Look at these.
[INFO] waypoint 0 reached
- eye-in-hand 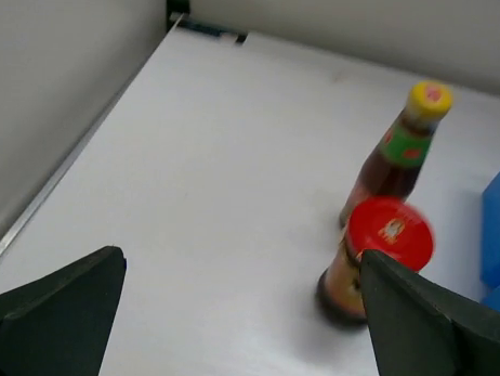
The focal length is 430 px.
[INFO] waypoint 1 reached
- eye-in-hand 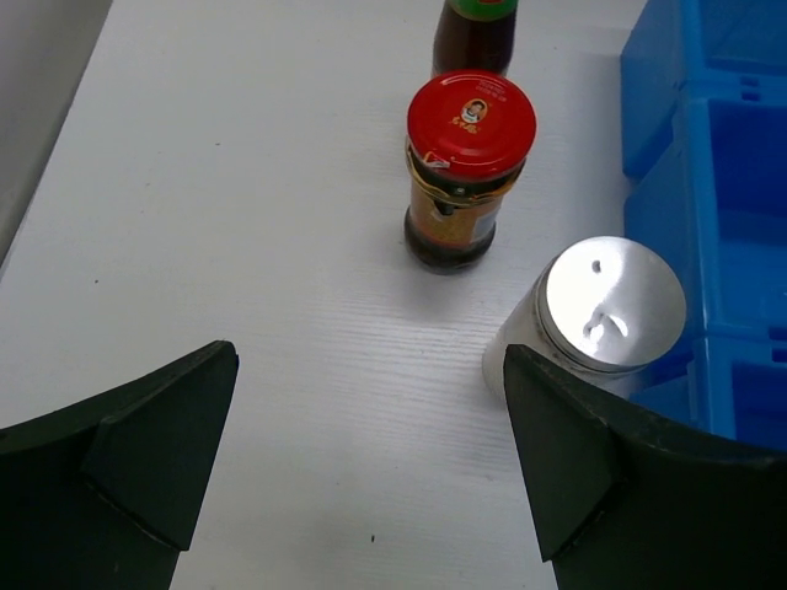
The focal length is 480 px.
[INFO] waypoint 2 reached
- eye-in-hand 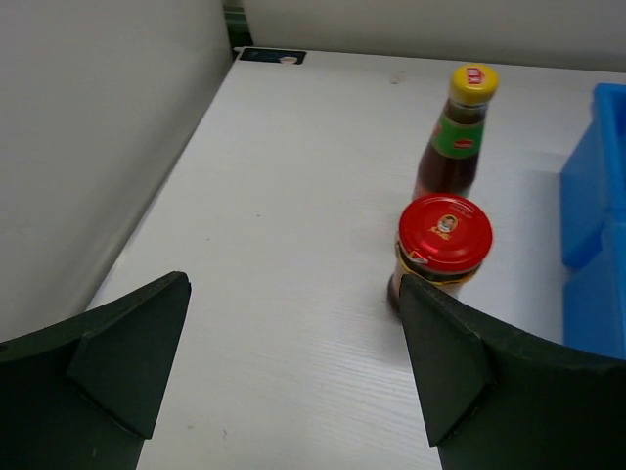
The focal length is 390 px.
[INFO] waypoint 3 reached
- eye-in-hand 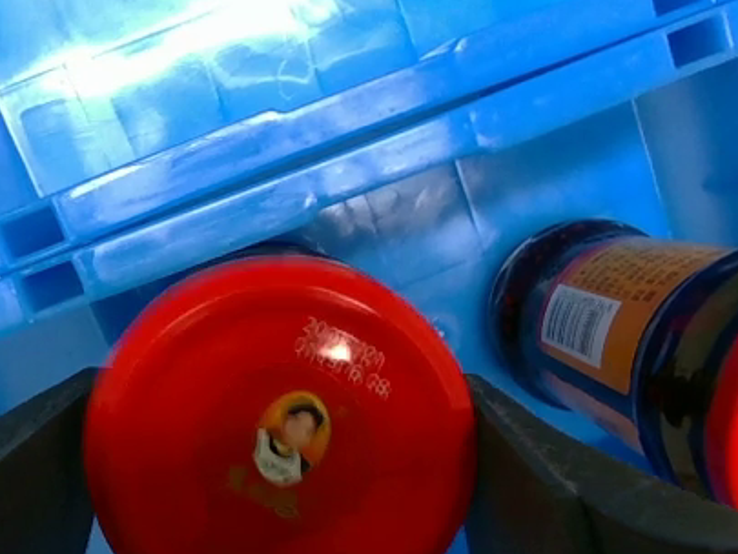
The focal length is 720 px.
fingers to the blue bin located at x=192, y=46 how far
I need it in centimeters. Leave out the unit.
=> 13.7
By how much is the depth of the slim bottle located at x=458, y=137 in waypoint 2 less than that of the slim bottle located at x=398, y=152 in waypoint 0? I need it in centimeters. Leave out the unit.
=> 5.4
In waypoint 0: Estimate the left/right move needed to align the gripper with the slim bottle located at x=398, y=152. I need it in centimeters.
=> right: 12.4
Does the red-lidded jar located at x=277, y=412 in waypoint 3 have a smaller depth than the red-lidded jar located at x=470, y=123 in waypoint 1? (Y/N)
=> Y
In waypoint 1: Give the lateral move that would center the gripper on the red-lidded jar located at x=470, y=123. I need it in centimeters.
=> right: 4.7
